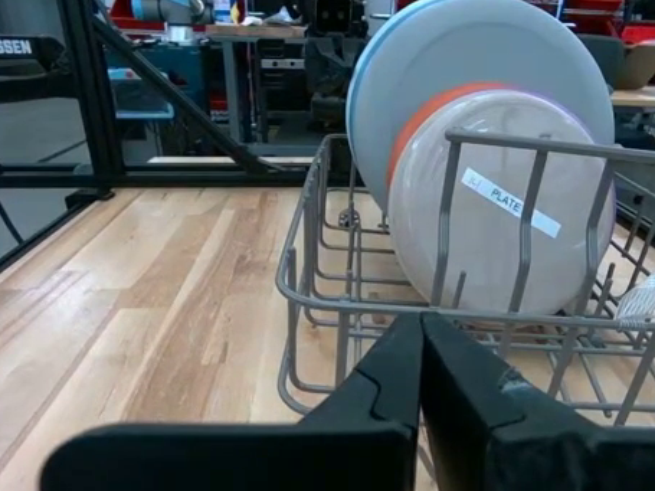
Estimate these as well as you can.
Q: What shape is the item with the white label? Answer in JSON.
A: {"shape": "round"}
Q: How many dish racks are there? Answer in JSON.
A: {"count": 1}
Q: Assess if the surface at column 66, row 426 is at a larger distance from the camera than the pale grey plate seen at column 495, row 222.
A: Yes
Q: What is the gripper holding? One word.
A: Nothing
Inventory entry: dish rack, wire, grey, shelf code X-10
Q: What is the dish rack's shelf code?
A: Shelf code X-10
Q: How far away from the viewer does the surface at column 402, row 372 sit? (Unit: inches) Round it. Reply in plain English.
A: Maybe 3 in.
